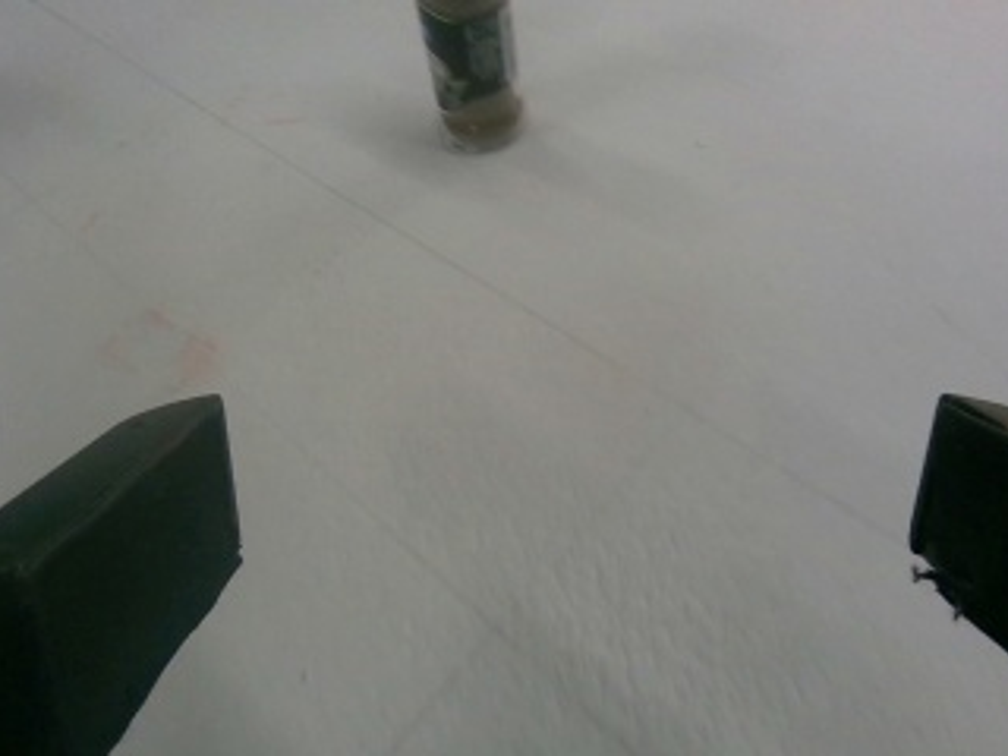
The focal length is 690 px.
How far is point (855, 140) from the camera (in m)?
0.29
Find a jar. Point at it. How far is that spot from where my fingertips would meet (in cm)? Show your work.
Where the fingertips would meet: at (563, 417), depth ≈ 11.2 cm
Jar: at (470, 74), depth ≈ 29.5 cm
Ahead = object depth − fingertip depth = 29.5 − 11.2 = 18.3 cm
Right of the fingertips ≈ -2.5 cm
Down from the fingertips ≈ -13.7 cm
Distance = √(ahead² + right² + down²) = √(18.3² + (-2.5)² + (-13.7)²) = 23.0 cm
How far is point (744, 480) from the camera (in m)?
0.21
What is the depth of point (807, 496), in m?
0.20
